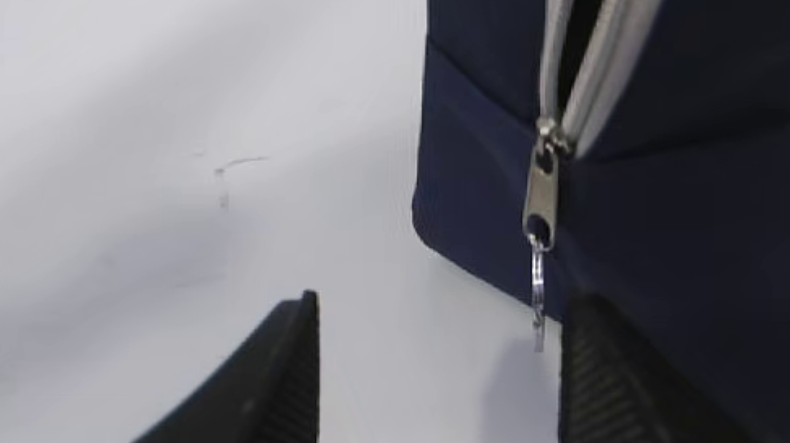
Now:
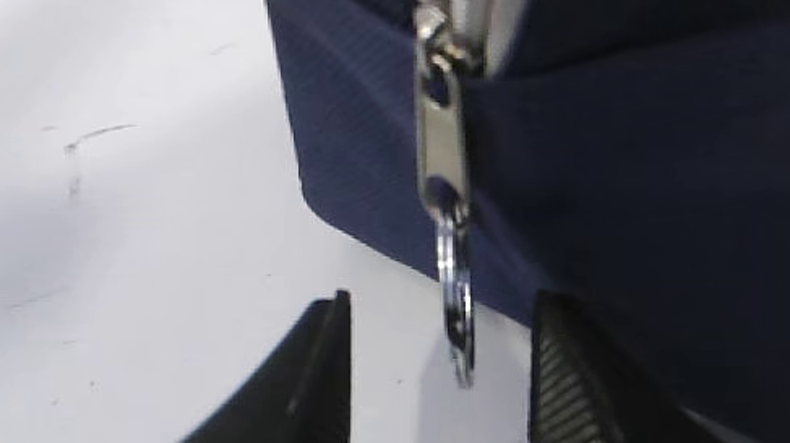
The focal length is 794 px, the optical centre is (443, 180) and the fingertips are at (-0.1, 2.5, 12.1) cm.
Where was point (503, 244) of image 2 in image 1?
[569, 266]
